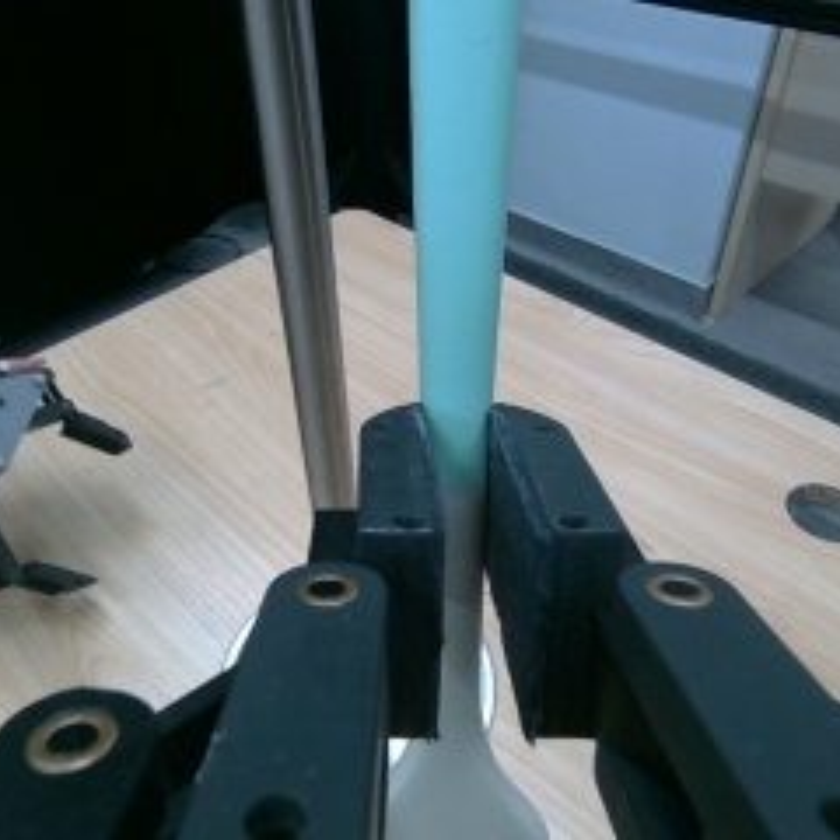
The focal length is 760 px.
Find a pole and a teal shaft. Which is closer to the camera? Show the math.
Pole: at (295, 246), depth ≈ 23.1 cm
Teal shaft: at (463, 229), depth ≈ 8.4 cm
Depths: 8.4 < 23.1
Answer: teal shaft
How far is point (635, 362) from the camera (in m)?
0.61
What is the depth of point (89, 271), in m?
1.76
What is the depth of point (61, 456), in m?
0.56
